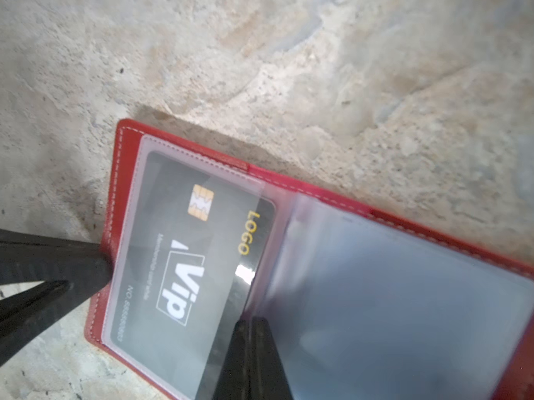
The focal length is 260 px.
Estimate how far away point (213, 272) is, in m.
0.101
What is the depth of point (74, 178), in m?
0.128
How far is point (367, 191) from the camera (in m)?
0.088
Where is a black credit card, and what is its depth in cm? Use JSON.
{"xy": [203, 223], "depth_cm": 10.1}
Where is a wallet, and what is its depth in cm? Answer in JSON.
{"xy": [401, 314], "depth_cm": 8.5}
